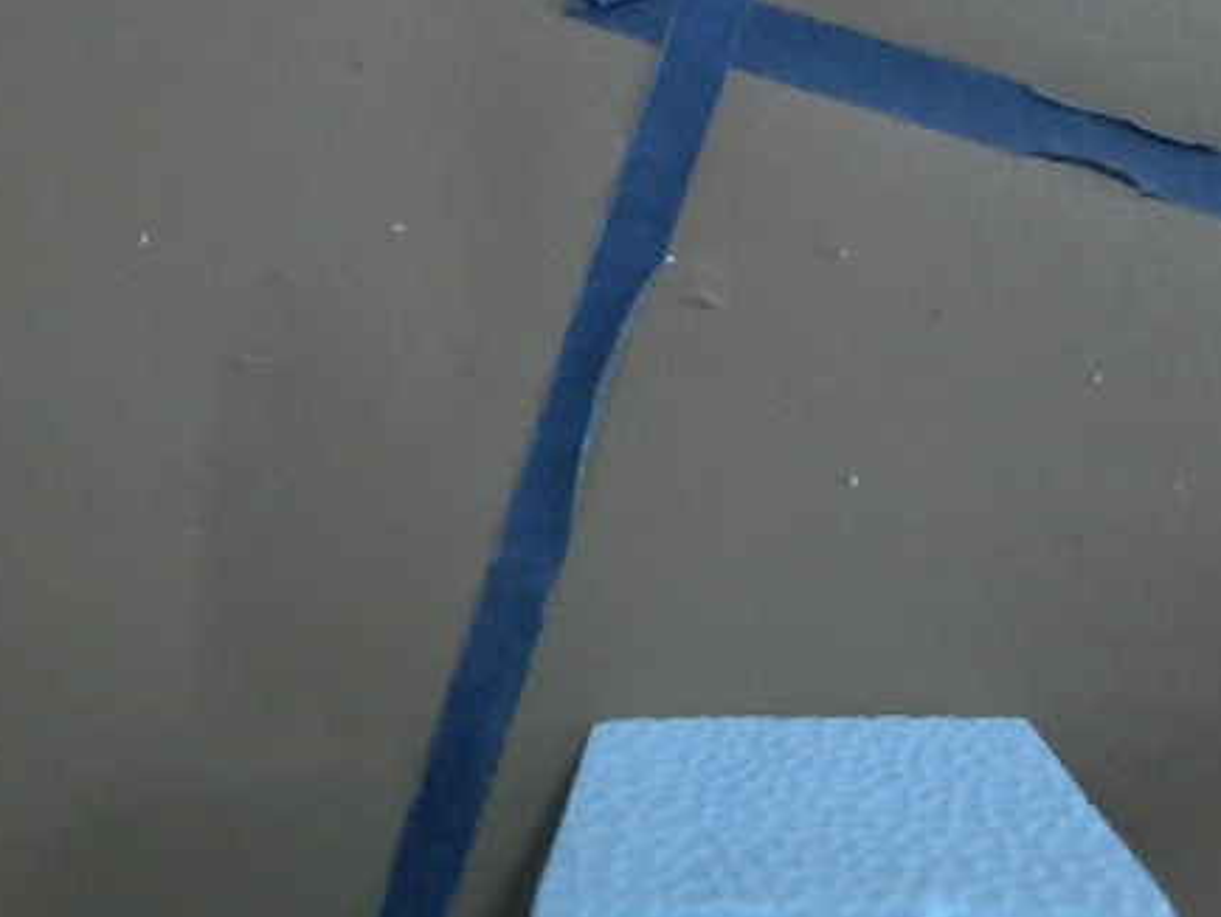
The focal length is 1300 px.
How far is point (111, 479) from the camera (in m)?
0.181
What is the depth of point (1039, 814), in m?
0.143
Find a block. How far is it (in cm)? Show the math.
Position in the image: (735, 850)
Endpoints: (552, 850), (1126, 850)
Span in pixels = 1126 - 552 = 574 px
Physical span ≈ 5.9 cm
Depth = focal length × physical span / span in pixels = 1300 × 5.9 / 574 = 13.4 cm
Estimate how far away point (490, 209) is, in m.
0.180
